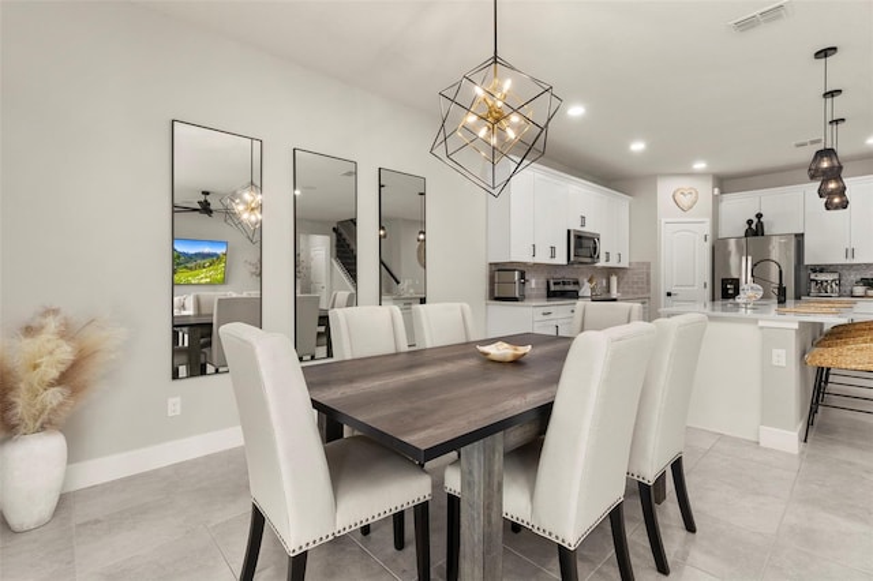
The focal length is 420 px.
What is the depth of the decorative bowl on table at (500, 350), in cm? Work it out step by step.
Opposite edges: (476, 348), (529, 352)
True size ~ 25.8 cm
Size in pixels = sqrt((529 - 476)**2 + (352 - 348)**2) = 53 px
Depth = focal length * true size / size in pixels = 420 * 25.8 / 53 = 204.5 cm
